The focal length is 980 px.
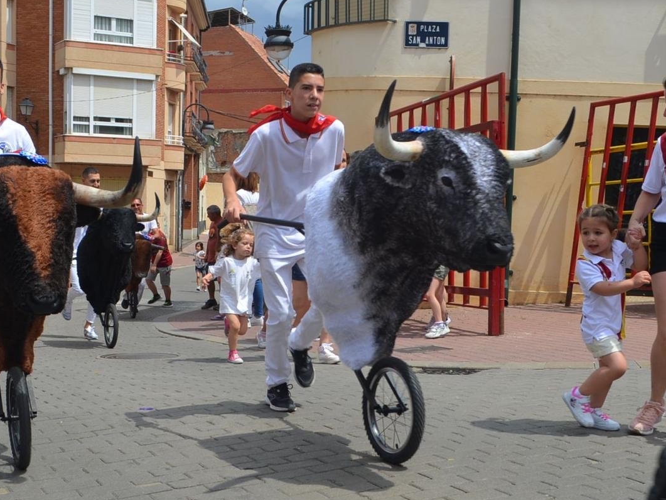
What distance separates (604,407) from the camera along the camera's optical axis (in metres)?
6.79

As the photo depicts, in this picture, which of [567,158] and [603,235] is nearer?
[603,235]

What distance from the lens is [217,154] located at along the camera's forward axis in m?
60.9

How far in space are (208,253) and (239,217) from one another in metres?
8.81

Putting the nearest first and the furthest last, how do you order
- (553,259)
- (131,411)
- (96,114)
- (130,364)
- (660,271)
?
(660,271) → (131,411) → (130,364) → (553,259) → (96,114)

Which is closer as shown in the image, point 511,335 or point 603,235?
point 603,235

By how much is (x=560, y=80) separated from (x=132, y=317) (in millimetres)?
7249

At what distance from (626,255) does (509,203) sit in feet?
6.48

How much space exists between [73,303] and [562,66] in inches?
311

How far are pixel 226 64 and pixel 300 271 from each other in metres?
57.5

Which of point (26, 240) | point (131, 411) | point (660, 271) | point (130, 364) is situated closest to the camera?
point (26, 240)

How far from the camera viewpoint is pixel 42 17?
40002 millimetres

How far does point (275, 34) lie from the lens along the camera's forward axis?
18.0 metres

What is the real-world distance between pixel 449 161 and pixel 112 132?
37.6 m

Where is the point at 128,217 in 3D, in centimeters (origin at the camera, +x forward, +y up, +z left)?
(869, 28, 180)

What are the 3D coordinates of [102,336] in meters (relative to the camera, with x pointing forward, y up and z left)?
(11.71, -1.04, 2.76)

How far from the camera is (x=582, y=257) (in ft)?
19.6

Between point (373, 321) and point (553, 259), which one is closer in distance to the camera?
point (373, 321)

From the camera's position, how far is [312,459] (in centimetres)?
525

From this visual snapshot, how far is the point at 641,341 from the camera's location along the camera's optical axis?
10102 mm

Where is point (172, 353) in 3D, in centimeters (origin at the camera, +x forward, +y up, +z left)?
(1021, -109, 167)

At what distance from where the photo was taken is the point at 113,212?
8.79 m

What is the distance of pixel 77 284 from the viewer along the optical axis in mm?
10514
